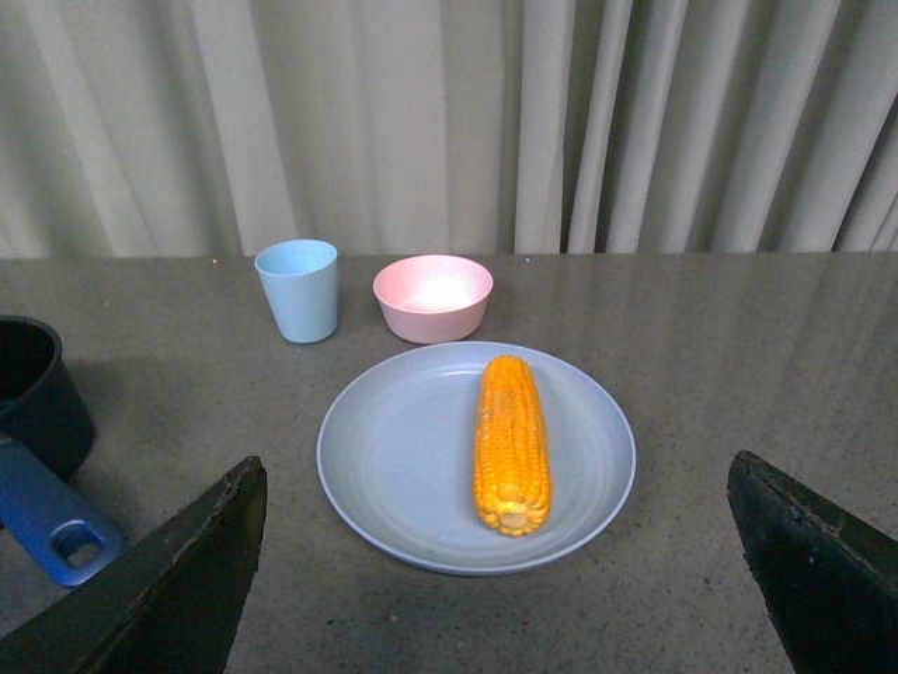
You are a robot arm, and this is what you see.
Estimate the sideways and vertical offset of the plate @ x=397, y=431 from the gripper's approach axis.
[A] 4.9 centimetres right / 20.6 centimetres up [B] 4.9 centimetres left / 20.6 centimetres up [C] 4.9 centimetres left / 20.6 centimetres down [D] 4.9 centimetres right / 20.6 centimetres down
C
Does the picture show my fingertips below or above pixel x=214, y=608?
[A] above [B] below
A
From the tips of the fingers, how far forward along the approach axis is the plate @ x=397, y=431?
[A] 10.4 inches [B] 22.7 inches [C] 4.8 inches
A
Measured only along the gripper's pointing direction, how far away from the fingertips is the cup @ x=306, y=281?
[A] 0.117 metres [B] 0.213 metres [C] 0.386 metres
C
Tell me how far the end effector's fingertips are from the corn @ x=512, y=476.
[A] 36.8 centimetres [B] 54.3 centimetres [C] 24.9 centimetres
C
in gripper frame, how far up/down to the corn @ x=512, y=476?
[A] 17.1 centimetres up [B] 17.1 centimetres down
B
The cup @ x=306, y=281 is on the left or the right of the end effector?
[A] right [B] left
B
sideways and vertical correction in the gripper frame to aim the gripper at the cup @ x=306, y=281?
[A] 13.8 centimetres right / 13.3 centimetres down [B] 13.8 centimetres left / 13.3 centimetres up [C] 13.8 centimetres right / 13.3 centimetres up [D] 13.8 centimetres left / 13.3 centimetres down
D
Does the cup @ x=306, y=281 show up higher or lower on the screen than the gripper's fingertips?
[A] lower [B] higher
B
